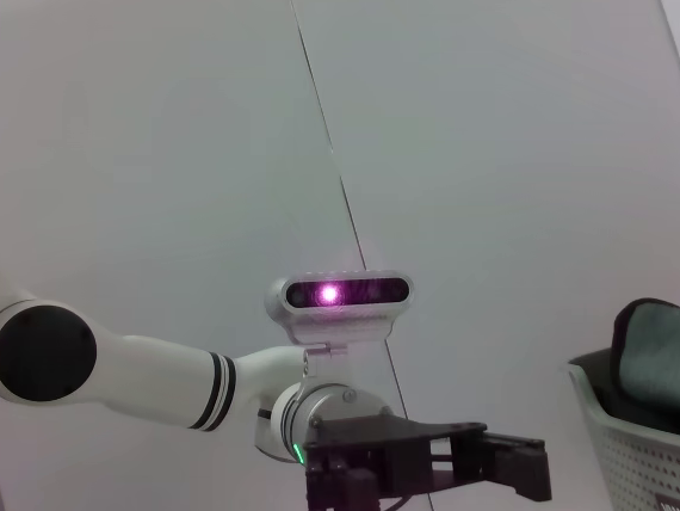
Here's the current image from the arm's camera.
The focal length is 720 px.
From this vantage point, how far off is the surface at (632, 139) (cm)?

73.9cm

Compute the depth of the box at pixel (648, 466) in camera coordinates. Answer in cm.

47.2cm

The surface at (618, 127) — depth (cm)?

74.0cm

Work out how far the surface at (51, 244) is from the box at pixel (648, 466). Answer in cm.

56.0cm

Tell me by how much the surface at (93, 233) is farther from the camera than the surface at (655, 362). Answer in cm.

20.4cm

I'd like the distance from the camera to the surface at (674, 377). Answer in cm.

49.4cm

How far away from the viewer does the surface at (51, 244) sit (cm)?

71.6cm

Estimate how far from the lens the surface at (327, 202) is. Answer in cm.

72.9cm

